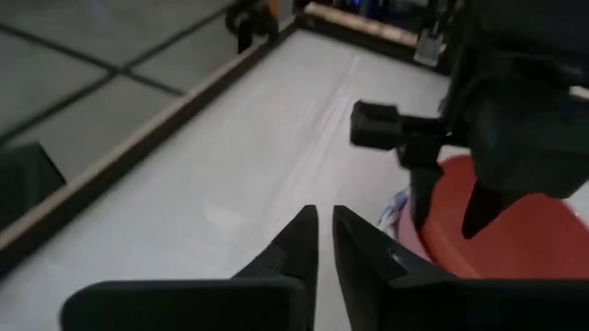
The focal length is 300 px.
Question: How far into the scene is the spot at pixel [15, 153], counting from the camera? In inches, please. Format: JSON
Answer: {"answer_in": 26.5}

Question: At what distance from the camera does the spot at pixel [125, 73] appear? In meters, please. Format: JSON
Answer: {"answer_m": 1.977}

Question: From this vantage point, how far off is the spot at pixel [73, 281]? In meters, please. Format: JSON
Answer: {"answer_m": 0.276}

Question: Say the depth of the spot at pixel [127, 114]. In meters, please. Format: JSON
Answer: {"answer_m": 1.705}

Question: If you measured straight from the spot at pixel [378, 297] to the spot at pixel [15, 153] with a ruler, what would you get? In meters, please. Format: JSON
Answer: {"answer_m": 0.905}

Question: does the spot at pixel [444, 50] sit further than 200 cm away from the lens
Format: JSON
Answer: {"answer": false}

